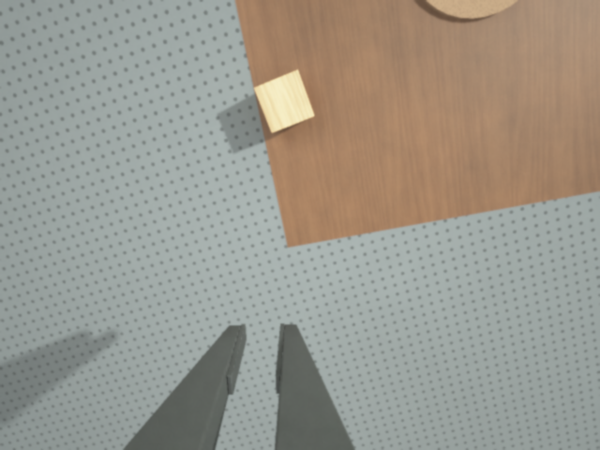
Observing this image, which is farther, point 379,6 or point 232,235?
point 232,235

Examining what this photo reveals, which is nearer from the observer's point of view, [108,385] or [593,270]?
[593,270]

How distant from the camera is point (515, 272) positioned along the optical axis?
304 mm

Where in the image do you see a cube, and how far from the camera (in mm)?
(284, 101), 242 mm

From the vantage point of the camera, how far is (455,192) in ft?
0.94

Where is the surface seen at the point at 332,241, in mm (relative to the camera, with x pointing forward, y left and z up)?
(298, -25, -13)

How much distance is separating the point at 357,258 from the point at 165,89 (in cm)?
18.9

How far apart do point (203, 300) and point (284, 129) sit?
152mm

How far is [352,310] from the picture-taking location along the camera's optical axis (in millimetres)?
315

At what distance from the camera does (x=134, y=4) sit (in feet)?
0.83

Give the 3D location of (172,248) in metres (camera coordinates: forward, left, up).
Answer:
(0.301, 0.101, -0.019)

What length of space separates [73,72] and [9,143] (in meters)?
0.07

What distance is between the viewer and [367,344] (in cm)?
32.4

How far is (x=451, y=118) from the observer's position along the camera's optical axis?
0.27 metres

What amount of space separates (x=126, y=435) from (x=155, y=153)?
0.26m

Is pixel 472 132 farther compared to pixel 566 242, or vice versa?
pixel 566 242

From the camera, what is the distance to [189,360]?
1.080 feet

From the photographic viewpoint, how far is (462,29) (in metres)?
0.26
